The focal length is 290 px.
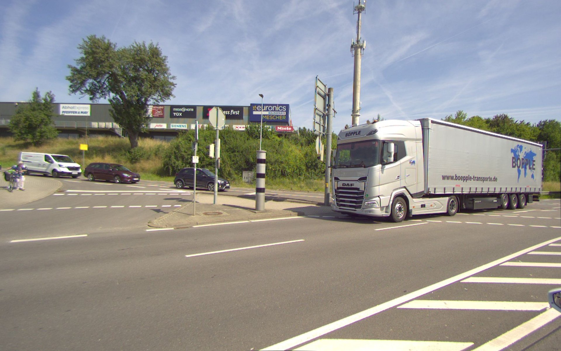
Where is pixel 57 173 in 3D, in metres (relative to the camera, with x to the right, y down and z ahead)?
(-18.77, -0.34, 23.93)

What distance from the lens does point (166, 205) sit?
42.9ft

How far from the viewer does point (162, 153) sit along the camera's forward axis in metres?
30.3

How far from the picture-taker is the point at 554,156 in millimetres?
72356

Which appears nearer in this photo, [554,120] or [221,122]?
[221,122]

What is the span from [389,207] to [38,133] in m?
53.2

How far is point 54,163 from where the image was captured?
78.8 feet

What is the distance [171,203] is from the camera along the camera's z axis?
44.2 ft

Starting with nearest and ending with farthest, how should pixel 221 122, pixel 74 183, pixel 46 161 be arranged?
1. pixel 221 122
2. pixel 74 183
3. pixel 46 161

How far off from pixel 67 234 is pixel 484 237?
36.7 feet

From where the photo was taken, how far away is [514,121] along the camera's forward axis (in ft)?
248

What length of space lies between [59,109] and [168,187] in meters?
50.9

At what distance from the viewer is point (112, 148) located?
40220 millimetres

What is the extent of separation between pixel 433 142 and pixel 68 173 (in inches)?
1089

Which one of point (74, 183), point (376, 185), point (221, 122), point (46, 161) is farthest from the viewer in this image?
point (46, 161)

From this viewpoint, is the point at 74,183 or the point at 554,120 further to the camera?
the point at 554,120

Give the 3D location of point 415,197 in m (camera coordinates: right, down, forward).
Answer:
(5.34, 0.78, 11.52)

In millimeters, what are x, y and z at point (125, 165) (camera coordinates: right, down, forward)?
(-17465, -1325, 31942)

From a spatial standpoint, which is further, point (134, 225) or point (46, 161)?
point (46, 161)

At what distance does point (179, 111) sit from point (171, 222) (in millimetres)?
47845

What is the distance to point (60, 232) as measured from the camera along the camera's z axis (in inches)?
315

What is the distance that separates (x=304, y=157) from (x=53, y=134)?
1598 inches

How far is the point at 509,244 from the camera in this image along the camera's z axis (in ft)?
22.9
